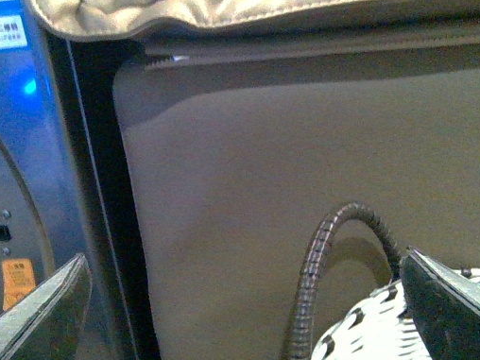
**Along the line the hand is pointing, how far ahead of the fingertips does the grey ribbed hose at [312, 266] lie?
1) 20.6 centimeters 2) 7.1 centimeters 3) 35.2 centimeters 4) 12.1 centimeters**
2)

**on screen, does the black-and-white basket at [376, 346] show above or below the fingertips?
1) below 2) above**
1)

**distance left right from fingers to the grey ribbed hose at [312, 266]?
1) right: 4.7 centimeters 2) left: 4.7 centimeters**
1)

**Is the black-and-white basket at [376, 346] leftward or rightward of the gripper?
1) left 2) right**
2)

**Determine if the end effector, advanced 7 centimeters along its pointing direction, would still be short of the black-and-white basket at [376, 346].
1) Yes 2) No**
1)

